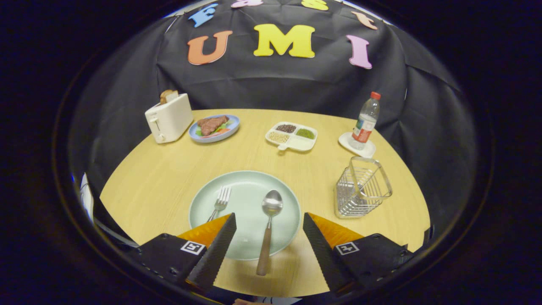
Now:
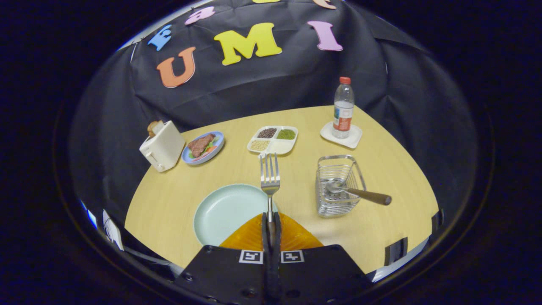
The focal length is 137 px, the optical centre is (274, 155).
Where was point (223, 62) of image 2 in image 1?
[255, 53]
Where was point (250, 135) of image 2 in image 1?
[267, 126]
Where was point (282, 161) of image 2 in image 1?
[300, 158]
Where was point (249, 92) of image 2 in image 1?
[272, 87]
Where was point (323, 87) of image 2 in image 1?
[342, 99]
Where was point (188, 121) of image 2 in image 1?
[199, 101]
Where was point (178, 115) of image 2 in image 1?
[192, 92]
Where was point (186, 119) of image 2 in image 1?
[199, 98]
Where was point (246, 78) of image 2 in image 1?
[273, 73]
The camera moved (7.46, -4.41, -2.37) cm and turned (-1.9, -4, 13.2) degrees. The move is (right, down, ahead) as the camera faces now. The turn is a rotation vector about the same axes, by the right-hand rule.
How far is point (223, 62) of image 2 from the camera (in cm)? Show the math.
In image 1: (255, 53)
Lens distortion: too large to triangulate
Depth by eye: about 55.2 cm
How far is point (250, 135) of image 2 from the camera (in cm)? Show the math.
In image 1: (267, 126)
Lens distortion: too large to triangulate
Depth by eye: about 54.0 cm
